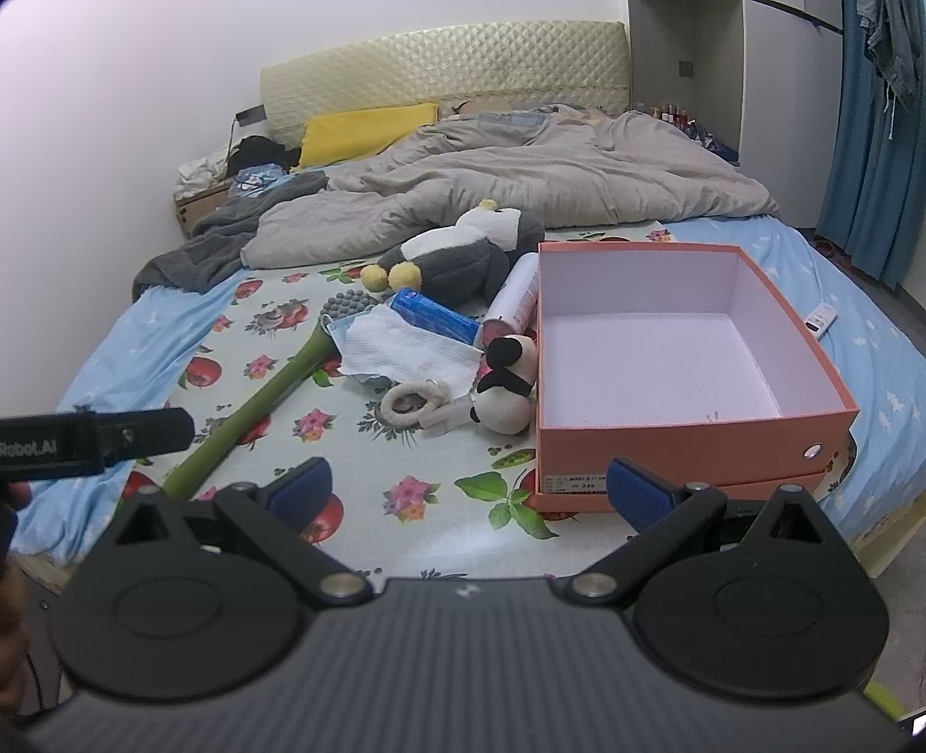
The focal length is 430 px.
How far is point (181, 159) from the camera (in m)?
1.631
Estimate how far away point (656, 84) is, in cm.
173.9
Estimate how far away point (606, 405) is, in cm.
48.4
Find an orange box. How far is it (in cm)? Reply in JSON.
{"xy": [676, 362], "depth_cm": 52.3}
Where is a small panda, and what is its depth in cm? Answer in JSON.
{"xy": [503, 406], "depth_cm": 44.3}
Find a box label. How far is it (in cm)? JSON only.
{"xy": [593, 482], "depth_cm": 35.0}
